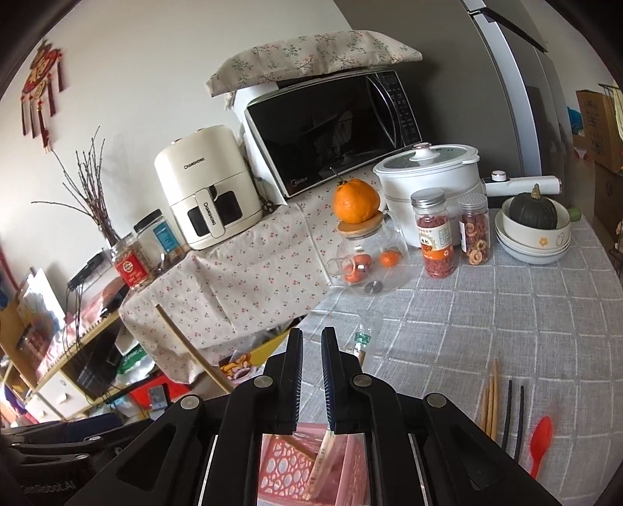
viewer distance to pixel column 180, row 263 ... 0.542 m
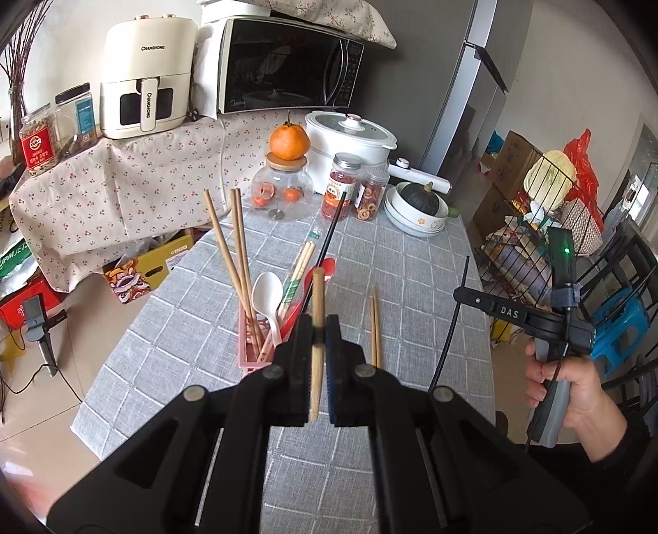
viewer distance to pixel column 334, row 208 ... 0.538 m
